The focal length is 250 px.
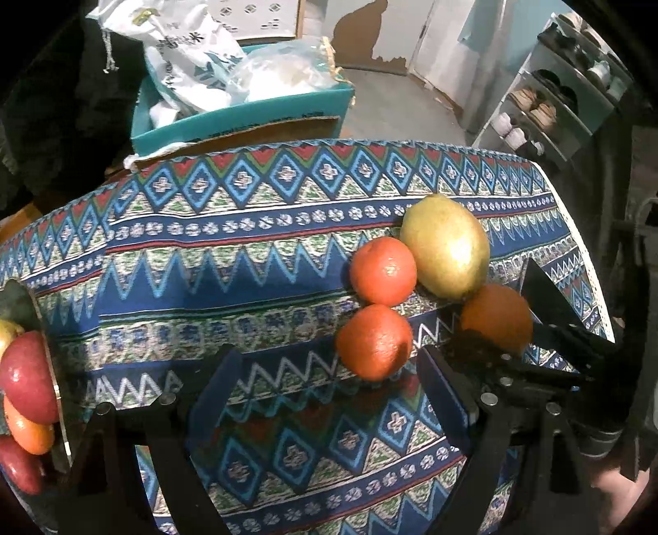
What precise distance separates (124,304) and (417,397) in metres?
0.21

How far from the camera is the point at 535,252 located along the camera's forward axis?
0.798 feet

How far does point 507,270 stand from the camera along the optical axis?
8.93 inches

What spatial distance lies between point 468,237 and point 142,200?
240 millimetres

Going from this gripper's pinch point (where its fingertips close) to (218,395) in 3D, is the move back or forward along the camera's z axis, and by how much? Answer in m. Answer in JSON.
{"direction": "back", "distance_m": 0.047}

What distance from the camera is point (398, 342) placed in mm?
133

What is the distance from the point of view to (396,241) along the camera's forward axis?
0.16m

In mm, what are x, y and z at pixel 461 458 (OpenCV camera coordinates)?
(105, 141, 139)

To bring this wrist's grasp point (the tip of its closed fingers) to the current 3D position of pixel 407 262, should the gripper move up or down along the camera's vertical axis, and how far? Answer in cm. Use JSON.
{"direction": "up", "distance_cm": 4.4}

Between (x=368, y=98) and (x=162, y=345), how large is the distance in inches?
50.63

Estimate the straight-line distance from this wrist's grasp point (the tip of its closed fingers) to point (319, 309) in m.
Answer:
0.04

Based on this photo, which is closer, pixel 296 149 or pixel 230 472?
pixel 230 472

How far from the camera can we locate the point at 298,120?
335mm

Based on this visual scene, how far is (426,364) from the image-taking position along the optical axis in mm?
99

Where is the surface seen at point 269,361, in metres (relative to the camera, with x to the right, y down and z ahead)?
(-0.036, 0.052, 0.149)

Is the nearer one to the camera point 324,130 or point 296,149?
point 296,149

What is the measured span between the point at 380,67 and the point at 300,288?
1.72 m

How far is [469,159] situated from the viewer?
251 mm

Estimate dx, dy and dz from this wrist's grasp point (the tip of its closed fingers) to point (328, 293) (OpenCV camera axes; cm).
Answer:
(0.1, -2.4, 4.8)

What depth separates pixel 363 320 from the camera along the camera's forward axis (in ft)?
0.45

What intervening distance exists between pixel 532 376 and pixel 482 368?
0.108 feet

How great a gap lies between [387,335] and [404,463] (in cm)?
10.2

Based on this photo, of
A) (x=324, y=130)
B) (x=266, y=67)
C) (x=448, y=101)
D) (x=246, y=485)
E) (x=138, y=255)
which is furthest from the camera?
(x=448, y=101)

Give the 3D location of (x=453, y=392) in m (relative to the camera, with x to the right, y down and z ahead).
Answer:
(0.045, 0.041, 0.075)

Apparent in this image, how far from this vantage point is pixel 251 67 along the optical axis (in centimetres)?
28.0

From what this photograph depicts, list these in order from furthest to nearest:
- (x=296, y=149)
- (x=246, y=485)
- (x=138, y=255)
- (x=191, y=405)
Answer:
(x=296, y=149) > (x=138, y=255) > (x=246, y=485) > (x=191, y=405)

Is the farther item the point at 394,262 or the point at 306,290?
the point at 306,290
